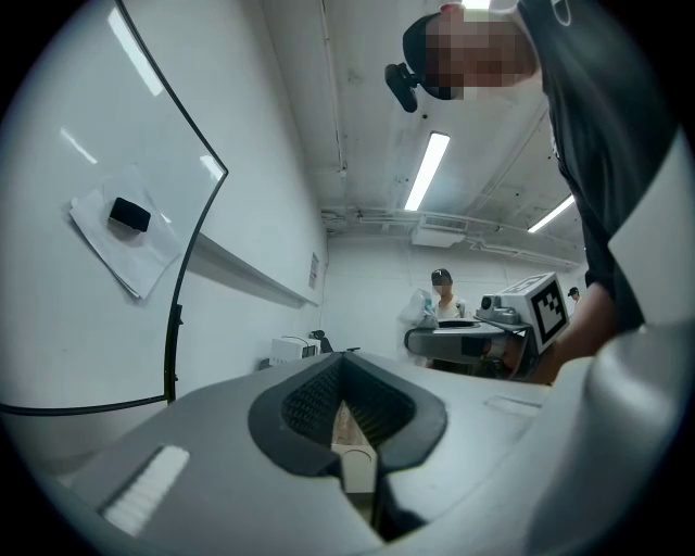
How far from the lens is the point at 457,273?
124.32 inches

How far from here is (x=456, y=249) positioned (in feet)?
10.840

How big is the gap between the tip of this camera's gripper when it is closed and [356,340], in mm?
3046

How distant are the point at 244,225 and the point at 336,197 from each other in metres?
1.937

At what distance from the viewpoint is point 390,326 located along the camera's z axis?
2970 mm

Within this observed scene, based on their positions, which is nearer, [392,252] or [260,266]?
[260,266]

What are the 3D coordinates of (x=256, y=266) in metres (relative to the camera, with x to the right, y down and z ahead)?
(-0.633, -0.076, 1.080)

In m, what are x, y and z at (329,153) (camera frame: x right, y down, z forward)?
(-0.204, -1.548, 1.757)

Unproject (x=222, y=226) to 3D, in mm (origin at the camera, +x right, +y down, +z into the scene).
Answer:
(-653, -269, 724)

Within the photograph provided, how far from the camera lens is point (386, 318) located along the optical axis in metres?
3.014

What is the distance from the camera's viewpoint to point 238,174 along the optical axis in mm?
776

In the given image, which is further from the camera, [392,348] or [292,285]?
[392,348]

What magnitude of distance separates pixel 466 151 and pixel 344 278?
2971 millimetres

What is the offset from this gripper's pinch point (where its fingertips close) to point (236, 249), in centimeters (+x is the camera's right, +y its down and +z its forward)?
(-65.4, -21.9, 74.4)

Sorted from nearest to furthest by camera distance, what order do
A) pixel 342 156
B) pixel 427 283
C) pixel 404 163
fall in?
pixel 342 156
pixel 404 163
pixel 427 283

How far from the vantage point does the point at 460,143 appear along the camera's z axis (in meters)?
1.572

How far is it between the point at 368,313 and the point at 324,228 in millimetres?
1865

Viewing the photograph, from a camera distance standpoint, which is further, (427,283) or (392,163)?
(427,283)

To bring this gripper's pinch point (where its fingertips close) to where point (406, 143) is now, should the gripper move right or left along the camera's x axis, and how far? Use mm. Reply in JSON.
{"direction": "right", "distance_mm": 771}

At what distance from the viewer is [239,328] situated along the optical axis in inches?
42.88

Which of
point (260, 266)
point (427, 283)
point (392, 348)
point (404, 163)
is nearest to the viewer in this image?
point (260, 266)

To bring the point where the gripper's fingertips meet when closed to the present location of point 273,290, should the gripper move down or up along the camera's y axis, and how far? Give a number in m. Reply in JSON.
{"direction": "down", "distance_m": 0.085}

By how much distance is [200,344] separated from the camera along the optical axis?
2.364ft

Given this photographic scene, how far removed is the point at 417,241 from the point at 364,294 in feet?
5.053

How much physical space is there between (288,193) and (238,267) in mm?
893

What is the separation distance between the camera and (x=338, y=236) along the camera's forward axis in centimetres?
354.4

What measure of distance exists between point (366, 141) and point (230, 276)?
2.152m
